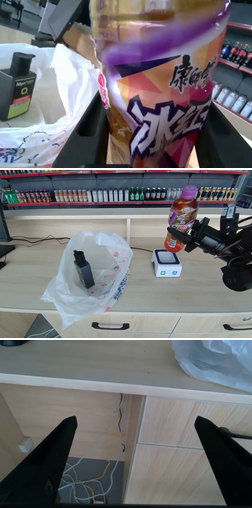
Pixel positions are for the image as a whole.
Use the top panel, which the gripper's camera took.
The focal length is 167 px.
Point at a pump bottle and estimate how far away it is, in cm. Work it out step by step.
Position in the image: (12, 87)
Opposite edges: (8, 120), (21, 53)
Apparent size = √((21 − 8)² + (120 − 53)²) = 68 px
Real size ≈ 13.4 cm
Depth = focal length × real size ÷ apparent size = 167 × 13.4 ÷ 68 = 32.9 cm
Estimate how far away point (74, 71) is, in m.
0.266
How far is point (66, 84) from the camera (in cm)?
25.2
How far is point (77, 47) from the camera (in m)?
0.858
